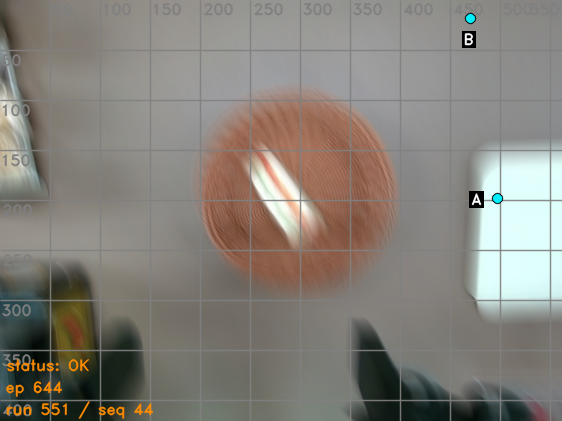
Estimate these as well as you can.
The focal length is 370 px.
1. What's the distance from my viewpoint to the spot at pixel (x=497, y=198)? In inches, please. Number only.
23.6
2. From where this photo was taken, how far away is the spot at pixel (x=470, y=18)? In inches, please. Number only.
22.0
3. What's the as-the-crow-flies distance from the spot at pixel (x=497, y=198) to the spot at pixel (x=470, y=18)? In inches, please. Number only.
11.1
